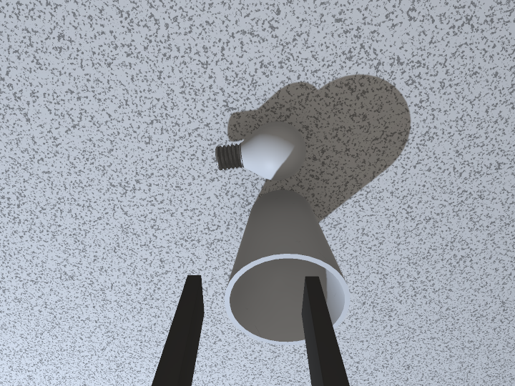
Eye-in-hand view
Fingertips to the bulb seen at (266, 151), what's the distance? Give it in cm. 9.9 cm, roughly.
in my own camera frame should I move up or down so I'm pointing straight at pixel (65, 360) The answer is down.
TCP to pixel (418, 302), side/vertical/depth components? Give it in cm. Should be 14.7 cm to the right, 13.6 cm down and 13.1 cm forward.
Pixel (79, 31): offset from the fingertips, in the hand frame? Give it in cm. I'd say 10.9 cm to the left, 8.6 cm up and 13.4 cm forward.
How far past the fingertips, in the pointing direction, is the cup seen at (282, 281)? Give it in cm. Still 9.0 cm.
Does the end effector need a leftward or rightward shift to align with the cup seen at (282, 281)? From what I can see, right.
